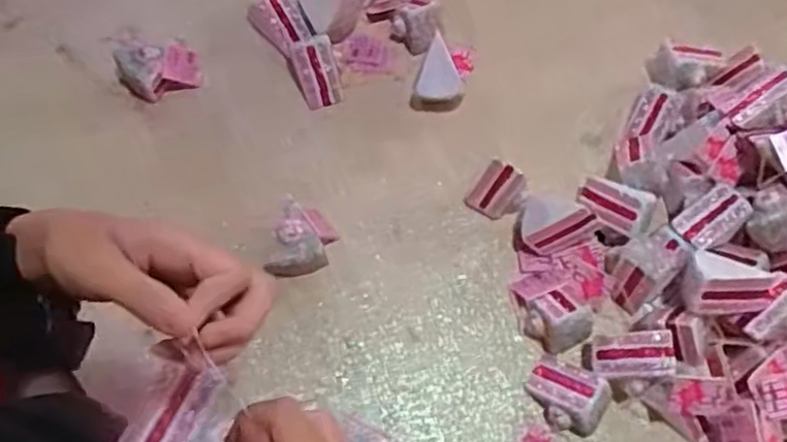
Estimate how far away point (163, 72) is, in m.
0.86
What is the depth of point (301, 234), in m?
0.77
